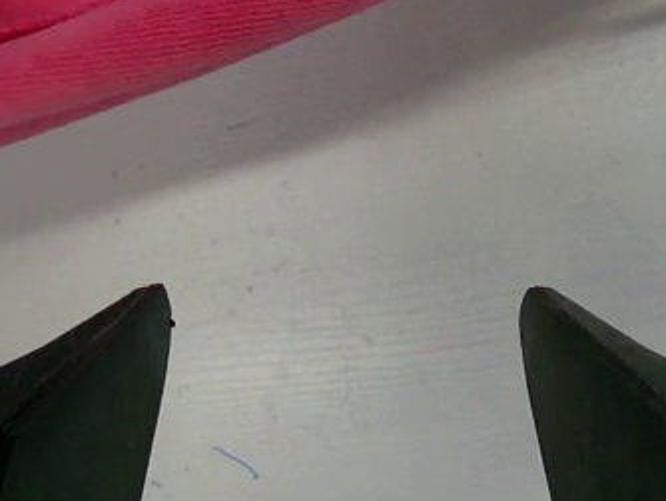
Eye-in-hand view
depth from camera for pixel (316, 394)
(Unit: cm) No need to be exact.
33 centimeters.

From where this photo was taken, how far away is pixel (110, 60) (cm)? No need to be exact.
17 centimeters.

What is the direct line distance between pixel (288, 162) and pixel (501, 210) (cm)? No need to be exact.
8 centimeters.

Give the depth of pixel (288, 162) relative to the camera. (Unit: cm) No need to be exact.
31 centimeters.

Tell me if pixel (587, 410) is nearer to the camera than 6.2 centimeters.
No.

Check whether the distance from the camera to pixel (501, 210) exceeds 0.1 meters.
Yes.

